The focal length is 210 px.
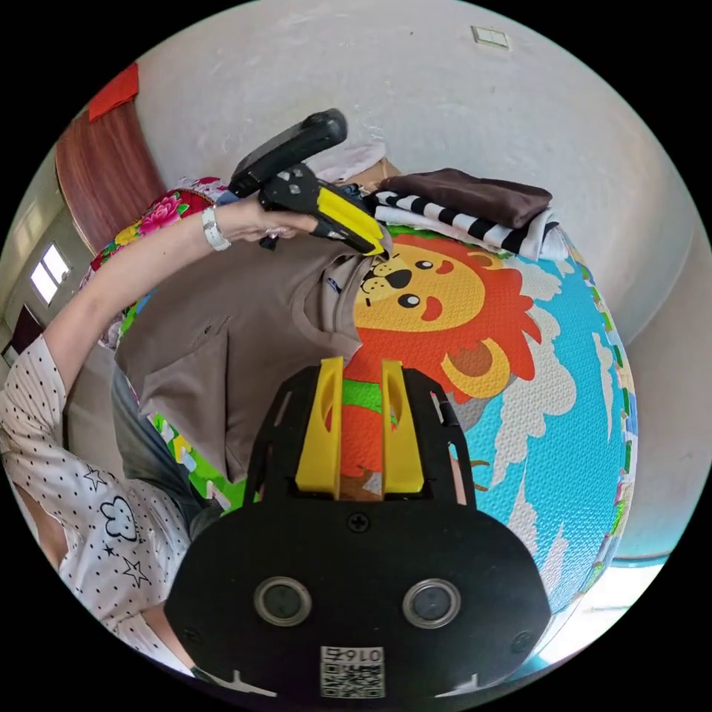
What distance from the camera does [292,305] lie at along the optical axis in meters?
0.289

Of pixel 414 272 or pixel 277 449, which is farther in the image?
pixel 414 272

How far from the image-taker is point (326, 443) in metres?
0.072

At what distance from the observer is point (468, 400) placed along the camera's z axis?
224mm

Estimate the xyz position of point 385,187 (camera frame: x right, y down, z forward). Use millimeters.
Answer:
(73, -484, 459)

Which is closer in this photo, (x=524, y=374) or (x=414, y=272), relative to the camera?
(x=524, y=374)

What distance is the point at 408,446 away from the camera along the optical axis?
7.0 cm

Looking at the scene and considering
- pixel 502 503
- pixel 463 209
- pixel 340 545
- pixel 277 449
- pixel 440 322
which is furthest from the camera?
pixel 463 209

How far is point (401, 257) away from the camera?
401mm

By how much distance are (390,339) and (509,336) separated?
177 mm

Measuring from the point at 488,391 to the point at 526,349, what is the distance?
100mm

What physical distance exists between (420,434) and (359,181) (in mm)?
671

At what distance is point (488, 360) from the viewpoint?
24.5 cm

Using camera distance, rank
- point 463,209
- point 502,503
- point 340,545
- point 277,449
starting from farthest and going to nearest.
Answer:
point 463,209, point 502,503, point 277,449, point 340,545

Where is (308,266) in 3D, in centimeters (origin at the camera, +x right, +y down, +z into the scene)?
(-8.1, -15.6, 31.5)

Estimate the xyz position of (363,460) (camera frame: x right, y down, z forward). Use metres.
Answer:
(0.005, 0.105, 0.210)

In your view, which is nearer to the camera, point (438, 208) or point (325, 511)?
point (325, 511)

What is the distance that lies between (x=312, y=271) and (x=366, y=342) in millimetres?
144

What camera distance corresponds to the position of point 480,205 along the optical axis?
32.5 cm

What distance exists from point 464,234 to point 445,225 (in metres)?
0.051

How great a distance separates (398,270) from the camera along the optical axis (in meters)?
0.374

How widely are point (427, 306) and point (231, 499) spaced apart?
1.282 feet

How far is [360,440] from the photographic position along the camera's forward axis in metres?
0.222
